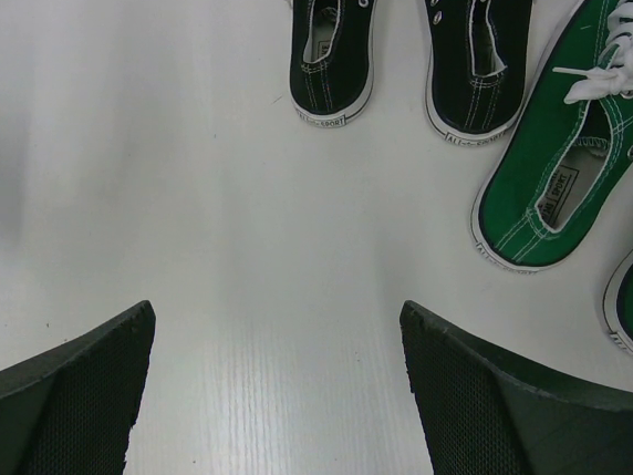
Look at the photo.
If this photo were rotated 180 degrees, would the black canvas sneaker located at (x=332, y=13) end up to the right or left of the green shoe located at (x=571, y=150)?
Right

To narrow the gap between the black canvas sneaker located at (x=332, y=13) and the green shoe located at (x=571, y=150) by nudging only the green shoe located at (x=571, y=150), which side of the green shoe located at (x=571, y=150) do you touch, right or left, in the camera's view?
Right

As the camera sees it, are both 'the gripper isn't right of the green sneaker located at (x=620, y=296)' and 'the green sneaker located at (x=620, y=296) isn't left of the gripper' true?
Yes

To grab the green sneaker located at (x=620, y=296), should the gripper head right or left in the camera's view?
Right

